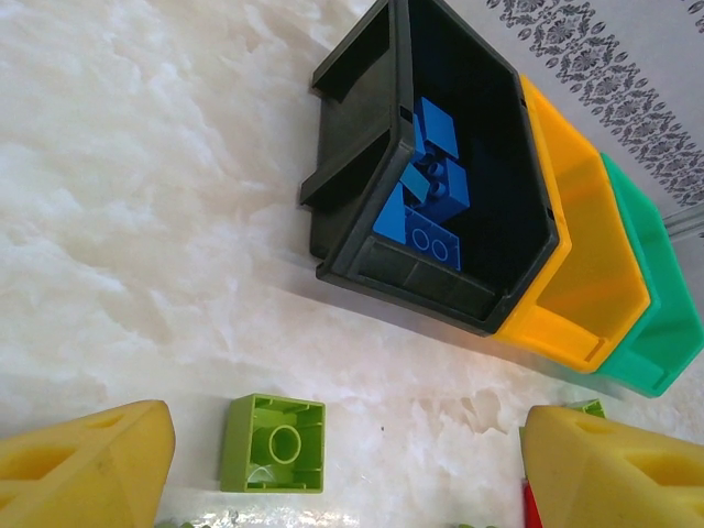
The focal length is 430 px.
If the image is turned a quarter turn clockwise, does the blue bricks at [429, 193] end up higher or lower than the lone lime brick at [275, 443]?
Answer:
lower
Is pulling the lone lime brick at [275, 443] to the left in the photo a way to move it away from the blue bricks at [429, 193]?
Answer:
yes
After applying np.flipud to the image, which would appear higher, the lone lime brick at [275, 443] or the blue bricks at [429, 193]?
Answer:
the lone lime brick
If the only one of the blue bricks at [429, 193] and the lone lime brick at [275, 443] left unmoved is the one nearest the lens, is the lone lime brick at [275, 443] left unmoved?
Answer:
yes
